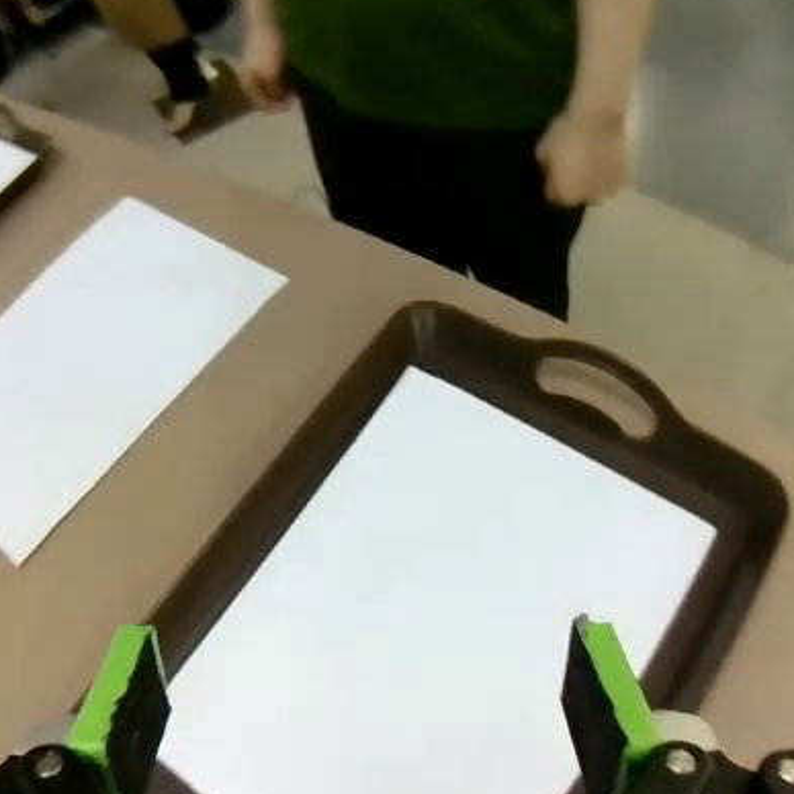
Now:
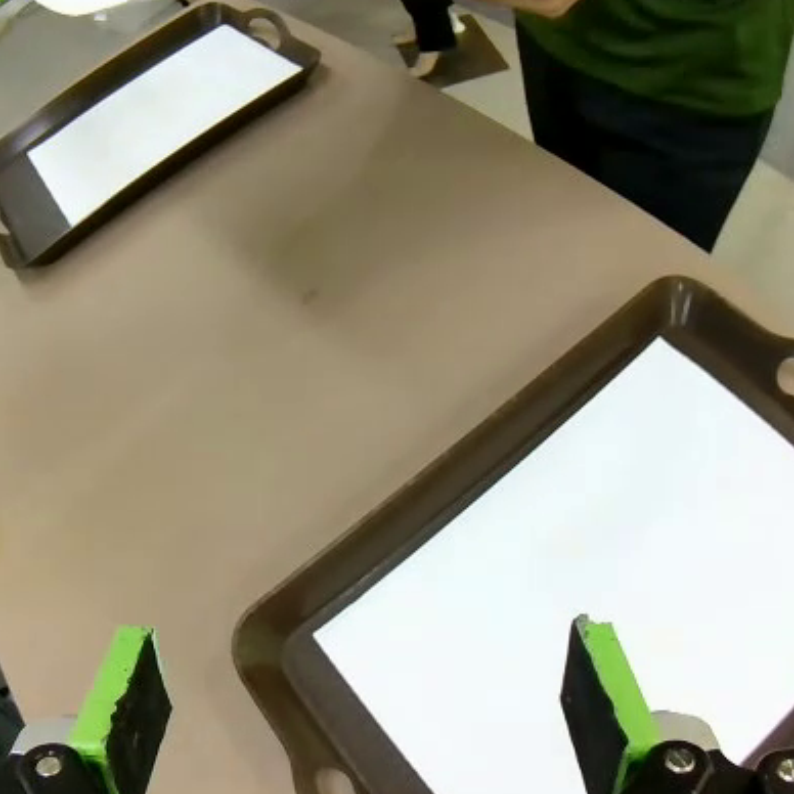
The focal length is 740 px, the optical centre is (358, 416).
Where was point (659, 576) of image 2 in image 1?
[453, 603]
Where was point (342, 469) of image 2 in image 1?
[127, 560]
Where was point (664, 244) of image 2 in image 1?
[406, 269]
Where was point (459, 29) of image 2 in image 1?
[211, 75]
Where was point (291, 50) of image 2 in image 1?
[26, 138]
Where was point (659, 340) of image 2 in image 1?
[411, 368]
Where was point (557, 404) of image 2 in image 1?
[319, 454]
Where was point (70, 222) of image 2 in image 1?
out of view
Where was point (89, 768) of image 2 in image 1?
on the gripper
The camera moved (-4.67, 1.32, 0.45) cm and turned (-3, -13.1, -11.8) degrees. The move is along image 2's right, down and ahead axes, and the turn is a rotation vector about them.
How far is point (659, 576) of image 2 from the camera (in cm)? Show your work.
Same point in image 1: (453, 603)
Lens distortion: too large to triangulate
Depth by eye ≈ 39.2 cm
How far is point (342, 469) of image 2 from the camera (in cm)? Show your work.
Same point in image 1: (127, 560)
Lens distortion: too large to triangulate
Depth by eye ≈ 49.1 cm
